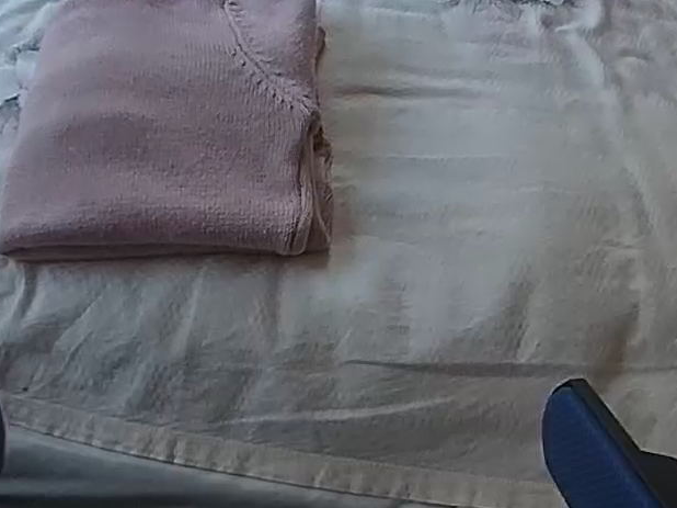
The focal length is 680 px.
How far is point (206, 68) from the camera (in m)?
0.470
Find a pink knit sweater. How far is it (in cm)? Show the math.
Position in the image: (172, 123)
Endpoints: (22, 113), (316, 108)
Apparent span = sqrt((316 - 22)^2 + (113 - 108)^2) = 294 px
Physical span ≈ 20.7 cm
Depth = focal length * physical span / apparent span = 680 * 20.7 / 294 = 47.9 cm
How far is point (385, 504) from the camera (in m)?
0.369
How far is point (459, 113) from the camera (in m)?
0.509
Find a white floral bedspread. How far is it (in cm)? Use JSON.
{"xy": [616, 157], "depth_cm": 47.4}
